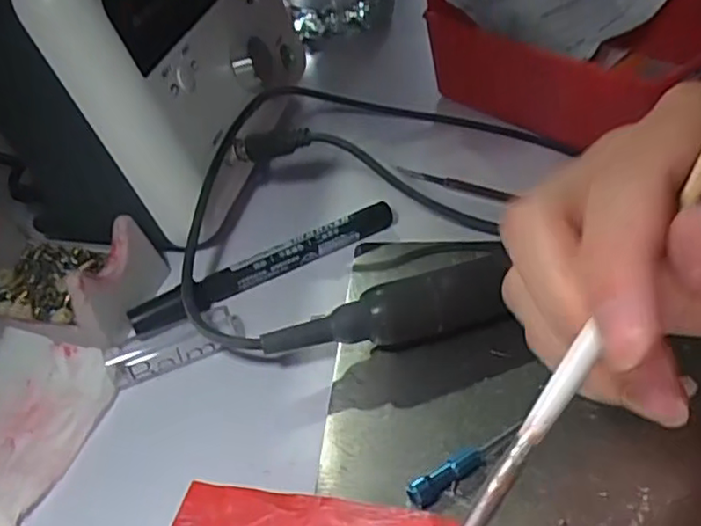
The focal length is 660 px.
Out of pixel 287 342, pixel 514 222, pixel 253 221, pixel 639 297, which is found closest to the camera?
pixel 639 297

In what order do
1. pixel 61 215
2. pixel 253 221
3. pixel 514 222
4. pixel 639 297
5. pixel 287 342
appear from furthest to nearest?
1. pixel 253 221
2. pixel 61 215
3. pixel 287 342
4. pixel 514 222
5. pixel 639 297

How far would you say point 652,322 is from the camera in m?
0.133

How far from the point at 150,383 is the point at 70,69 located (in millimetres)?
145

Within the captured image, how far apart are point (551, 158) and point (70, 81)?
271 mm

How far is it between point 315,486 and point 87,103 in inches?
7.83

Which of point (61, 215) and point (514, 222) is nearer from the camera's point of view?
point (514, 222)

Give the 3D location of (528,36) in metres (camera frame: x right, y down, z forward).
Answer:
(0.116, -0.148, 0.434)

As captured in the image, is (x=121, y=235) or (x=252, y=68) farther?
(x=252, y=68)

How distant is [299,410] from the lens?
286 millimetres

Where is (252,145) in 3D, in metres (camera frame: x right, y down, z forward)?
(-0.053, -0.064, 0.365)

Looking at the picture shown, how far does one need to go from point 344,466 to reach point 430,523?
4.2cm

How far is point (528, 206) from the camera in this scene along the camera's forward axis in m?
0.182

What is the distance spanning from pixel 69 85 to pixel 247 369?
15.2 cm

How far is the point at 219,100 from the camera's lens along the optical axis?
38.6cm

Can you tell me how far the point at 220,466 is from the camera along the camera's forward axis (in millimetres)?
276

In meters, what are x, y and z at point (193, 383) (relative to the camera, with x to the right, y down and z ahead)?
(-0.072, 0.055, 0.305)

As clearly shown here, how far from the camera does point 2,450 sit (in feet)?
0.919

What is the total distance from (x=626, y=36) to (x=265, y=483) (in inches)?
14.55

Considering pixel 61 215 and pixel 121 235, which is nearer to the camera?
pixel 121 235

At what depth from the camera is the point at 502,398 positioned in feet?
0.905

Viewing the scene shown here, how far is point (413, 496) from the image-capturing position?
241mm

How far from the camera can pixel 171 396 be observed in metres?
0.304
